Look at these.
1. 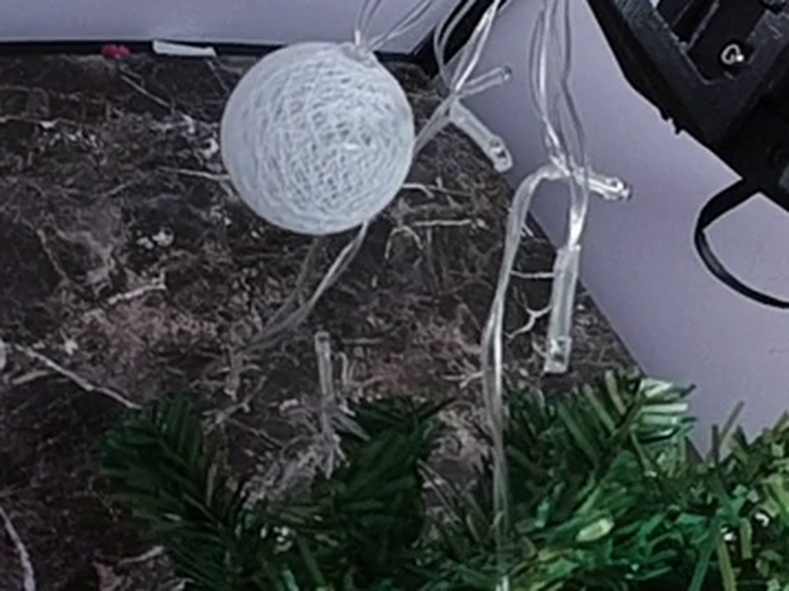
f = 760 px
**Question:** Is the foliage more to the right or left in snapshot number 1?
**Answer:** Right.

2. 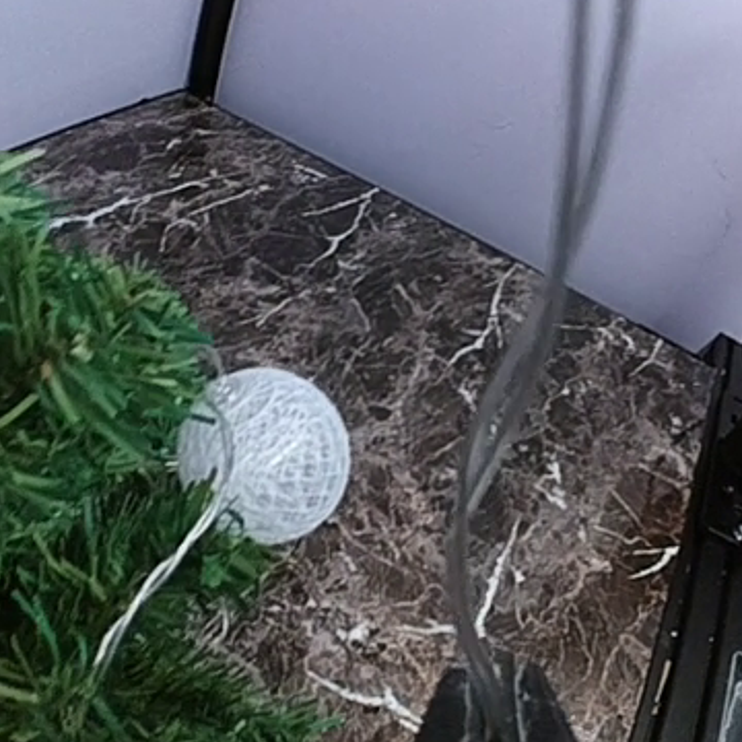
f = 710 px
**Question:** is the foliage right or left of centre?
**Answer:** Left.

